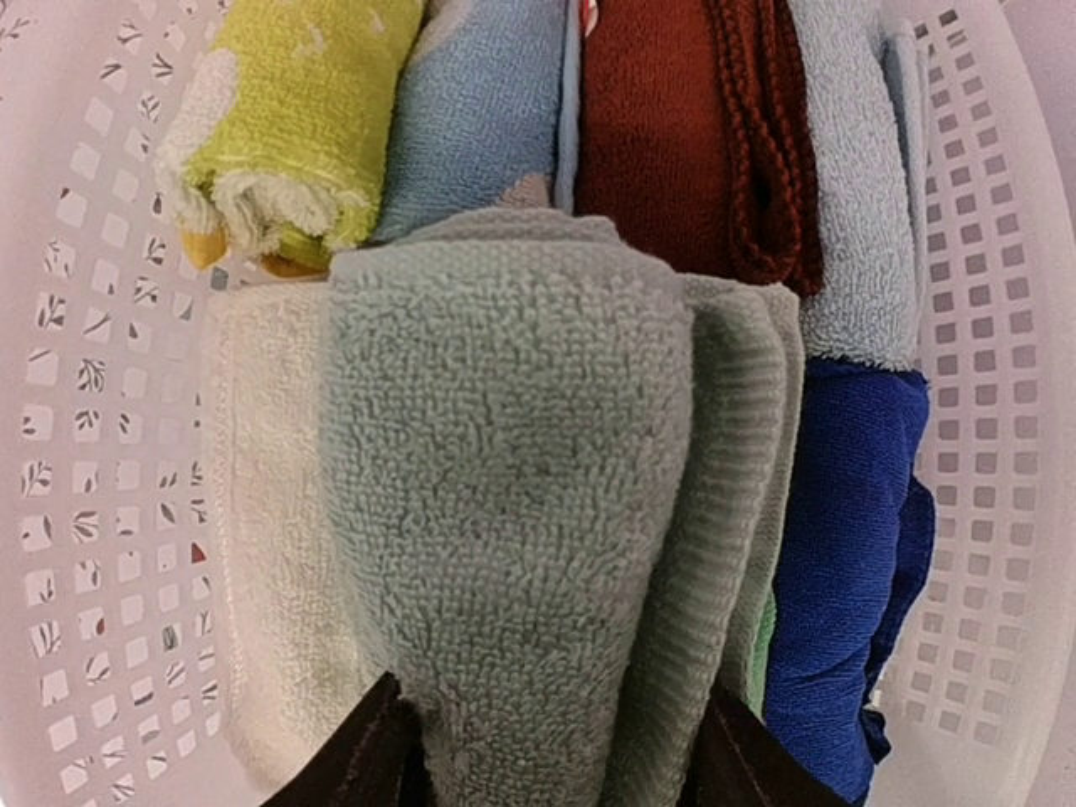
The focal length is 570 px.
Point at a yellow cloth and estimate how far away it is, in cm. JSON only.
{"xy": [271, 155], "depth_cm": 9.2}
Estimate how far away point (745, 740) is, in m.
0.06
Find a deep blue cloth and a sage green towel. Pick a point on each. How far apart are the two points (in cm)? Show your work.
Deep blue cloth: pixel (853, 564), depth ≈ 12.9 cm
Sage green towel: pixel (506, 390), depth ≈ 6.8 cm
Difference across the image ≈ 9.5 cm
Depth difference = 12.9 - 6.8 = 6.1 cm
Distance = sqrt(difference across the image^2 + depth difference^2) = sqrt(9.5^2 + 6.1^2) = 11.3 cm
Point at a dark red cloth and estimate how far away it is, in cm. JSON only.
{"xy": [696, 152], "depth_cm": 12.9}
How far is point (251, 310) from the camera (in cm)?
11.4
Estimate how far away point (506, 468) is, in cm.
6.9
